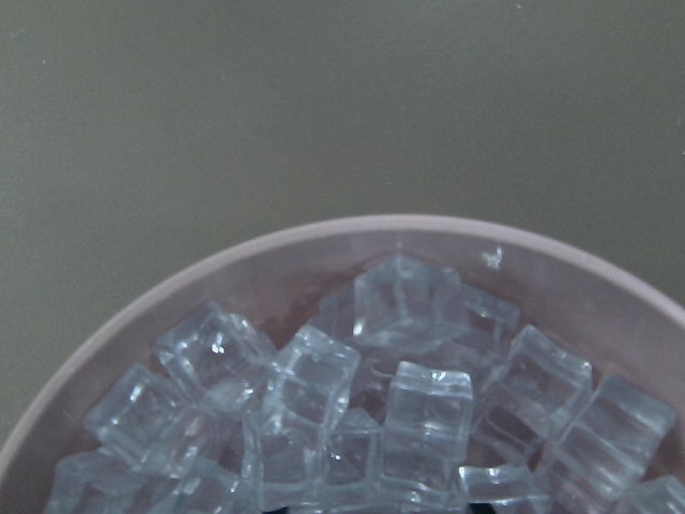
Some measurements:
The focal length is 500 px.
How far does the surface at (559, 71) lie from the point of view of this shot? Tell me briefly. -> Around 8.4 in.
Please tell me the depth of the surface at (278, 134) as seen from the camera. Tell me briefly. -> 8.5 in from the camera.
Has the surface at (585, 443) got more than 10 in of space between it and the camera? -> no
What is the depth value of the surface at (416, 163)? Tell me briefly. -> About 8.4 in from the camera.
